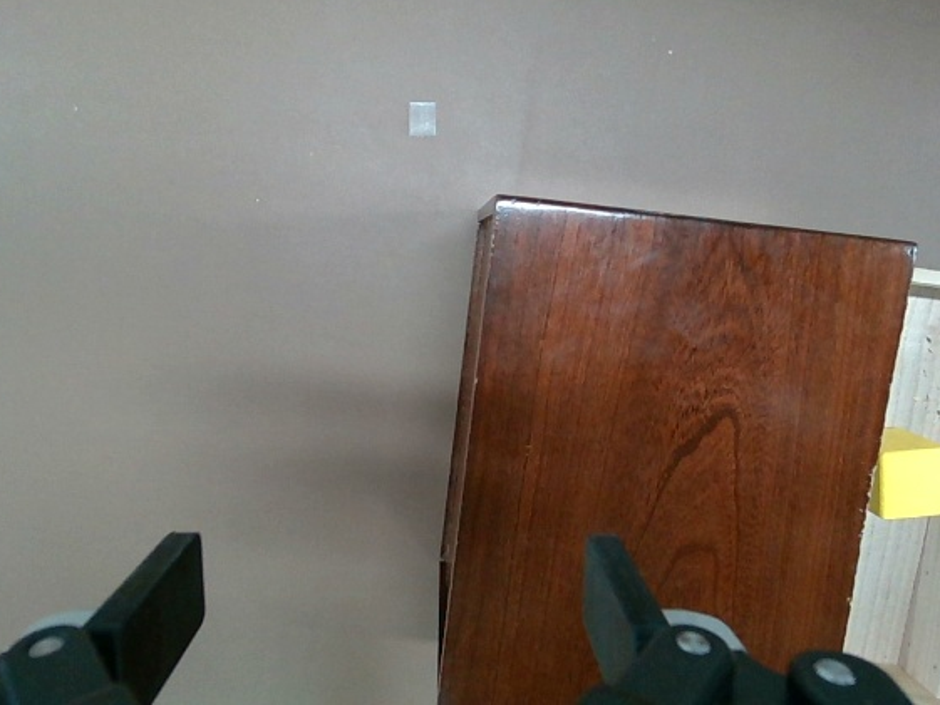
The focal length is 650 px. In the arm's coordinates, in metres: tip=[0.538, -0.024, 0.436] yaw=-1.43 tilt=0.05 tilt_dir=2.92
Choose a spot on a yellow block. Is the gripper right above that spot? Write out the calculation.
Yellow block: pixel (912, 479)
Spot straight below the gripper: (433, 315)
Gap right in the image ~ 0.334 m
Gap up in the image ~ -0.098 m
Image right, in the arm's axes = (cos(yaw), sin(yaw)) = (cos(-1.43), sin(-1.43)) = (0.140, -0.990)
Image up, in the arm's axes = (-sin(yaw), cos(yaw)) = (0.990, 0.140)
Move = gap right * image right + gap up * image up = 0.334 * (0.140, -0.990) + (-0.098) * (0.990, 0.140) = (-0.050, -0.344) m
New position = tip + move = (0.538, -0.024) + (-0.050, -0.344) = (0.488, -0.368) m
Distance to move = sqrt((-0.050)**2 + (-0.344)**2) = 0.348 m
Lined up (within 0.02 m)? 0.348 >= 0.02, so no
